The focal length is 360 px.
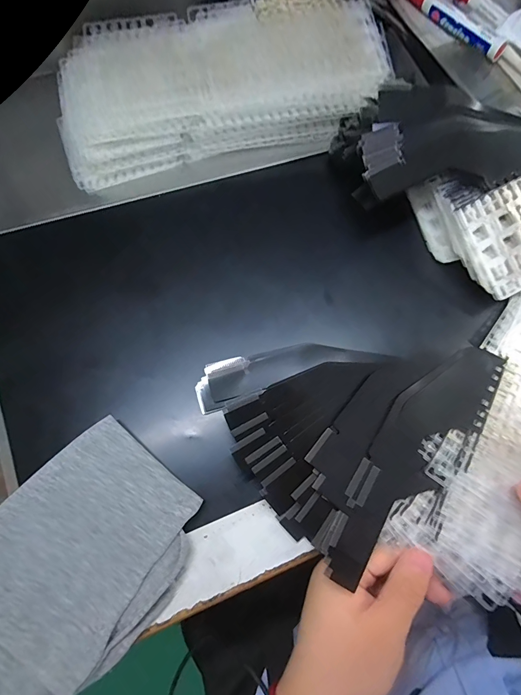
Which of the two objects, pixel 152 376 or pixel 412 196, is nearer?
pixel 152 376

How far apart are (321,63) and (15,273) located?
30.2cm

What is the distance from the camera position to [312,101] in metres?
0.332

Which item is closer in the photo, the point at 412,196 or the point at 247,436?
the point at 247,436

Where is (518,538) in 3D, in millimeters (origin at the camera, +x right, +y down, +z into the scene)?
(163, 123, 212)

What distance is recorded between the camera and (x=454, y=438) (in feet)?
0.773

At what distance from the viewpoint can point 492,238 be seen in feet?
0.933

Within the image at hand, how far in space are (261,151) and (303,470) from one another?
28.4 centimetres

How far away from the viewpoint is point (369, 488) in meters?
0.219

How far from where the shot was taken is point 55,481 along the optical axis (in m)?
0.223

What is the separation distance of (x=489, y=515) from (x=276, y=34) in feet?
1.338

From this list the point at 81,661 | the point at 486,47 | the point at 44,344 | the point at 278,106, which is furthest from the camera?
the point at 486,47

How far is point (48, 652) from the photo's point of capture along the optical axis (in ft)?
0.624

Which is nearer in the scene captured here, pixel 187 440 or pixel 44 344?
pixel 187 440

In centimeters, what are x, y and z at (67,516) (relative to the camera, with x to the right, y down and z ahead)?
(-12.6, 11.2, 21.9)

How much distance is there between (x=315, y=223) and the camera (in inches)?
12.70

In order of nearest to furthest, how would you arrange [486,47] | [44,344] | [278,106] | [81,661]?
[81,661] < [44,344] < [278,106] < [486,47]

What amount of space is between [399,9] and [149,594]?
60.5 cm

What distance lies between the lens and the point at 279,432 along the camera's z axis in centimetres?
23.4

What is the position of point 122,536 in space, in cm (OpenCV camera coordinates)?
(-8.8, 12.2, 21.2)

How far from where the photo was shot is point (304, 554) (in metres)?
0.219

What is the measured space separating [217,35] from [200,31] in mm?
15

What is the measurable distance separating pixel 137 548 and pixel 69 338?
16.2 cm
